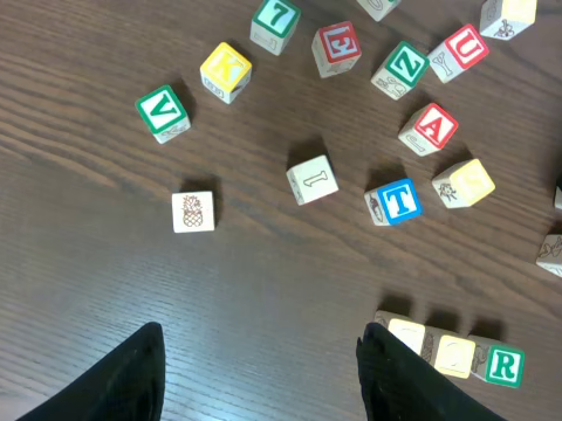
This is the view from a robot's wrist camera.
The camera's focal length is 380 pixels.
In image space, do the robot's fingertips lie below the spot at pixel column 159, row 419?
no

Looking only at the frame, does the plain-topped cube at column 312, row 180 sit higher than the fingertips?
yes

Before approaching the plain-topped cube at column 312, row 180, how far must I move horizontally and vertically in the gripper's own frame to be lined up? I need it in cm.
4.1 to the right and 3.7 down

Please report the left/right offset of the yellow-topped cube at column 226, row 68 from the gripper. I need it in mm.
25 to the left

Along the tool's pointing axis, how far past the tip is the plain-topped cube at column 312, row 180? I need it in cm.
20.6

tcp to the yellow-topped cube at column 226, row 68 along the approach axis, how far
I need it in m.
0.244

